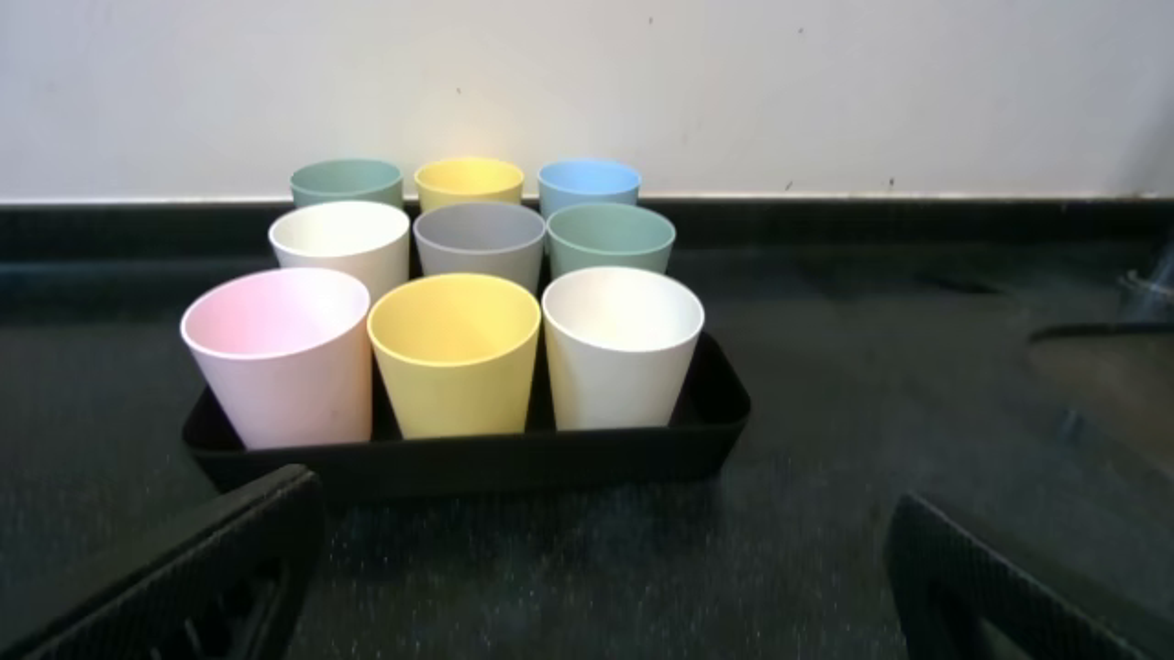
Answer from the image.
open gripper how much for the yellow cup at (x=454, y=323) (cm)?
6.5 centimetres

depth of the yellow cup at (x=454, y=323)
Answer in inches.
11.6 inches

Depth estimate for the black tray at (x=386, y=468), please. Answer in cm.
26.2 centimetres

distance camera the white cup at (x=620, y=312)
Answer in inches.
12.1 inches

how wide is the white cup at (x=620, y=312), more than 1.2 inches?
yes

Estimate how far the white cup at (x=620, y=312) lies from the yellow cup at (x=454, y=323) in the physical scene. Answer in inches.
3.3 inches

